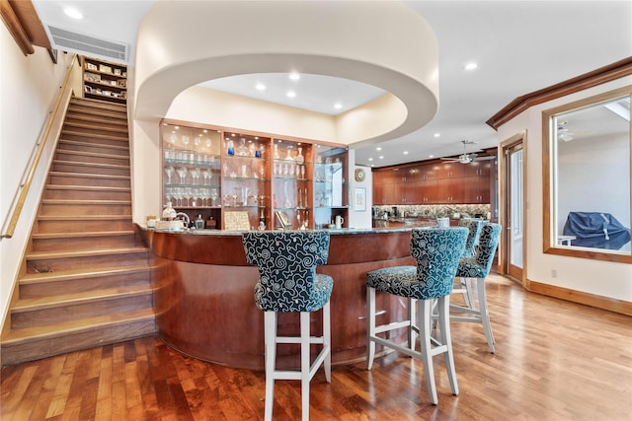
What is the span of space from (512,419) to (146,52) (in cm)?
353

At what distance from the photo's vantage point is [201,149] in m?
3.98

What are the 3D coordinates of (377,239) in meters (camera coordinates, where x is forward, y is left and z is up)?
(2.34, -0.49, -0.23)

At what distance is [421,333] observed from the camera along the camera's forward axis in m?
1.86

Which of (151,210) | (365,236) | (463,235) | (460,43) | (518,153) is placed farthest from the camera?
(518,153)

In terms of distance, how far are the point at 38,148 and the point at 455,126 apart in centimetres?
640

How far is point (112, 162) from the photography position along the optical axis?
4.63 metres

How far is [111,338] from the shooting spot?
2.64 metres

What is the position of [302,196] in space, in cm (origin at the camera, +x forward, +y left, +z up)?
(484, 22, 23)

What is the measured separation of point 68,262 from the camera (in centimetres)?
309

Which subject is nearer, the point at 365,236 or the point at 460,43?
the point at 365,236

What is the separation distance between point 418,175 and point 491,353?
26.8 ft

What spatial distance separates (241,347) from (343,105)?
3.64 meters

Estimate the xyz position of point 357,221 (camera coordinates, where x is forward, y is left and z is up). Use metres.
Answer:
(6.52, -0.93, -0.24)

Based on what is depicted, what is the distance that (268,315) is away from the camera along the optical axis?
5.48ft

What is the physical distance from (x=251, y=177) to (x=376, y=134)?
1939 millimetres

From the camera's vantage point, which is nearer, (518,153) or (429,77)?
(429,77)

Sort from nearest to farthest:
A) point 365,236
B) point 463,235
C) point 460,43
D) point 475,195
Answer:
point 463,235, point 365,236, point 460,43, point 475,195

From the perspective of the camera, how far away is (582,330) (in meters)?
2.89

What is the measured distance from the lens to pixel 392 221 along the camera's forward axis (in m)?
9.64

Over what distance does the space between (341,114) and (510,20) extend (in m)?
2.76

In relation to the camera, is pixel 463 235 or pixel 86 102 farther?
pixel 86 102

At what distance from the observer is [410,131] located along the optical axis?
3789 millimetres
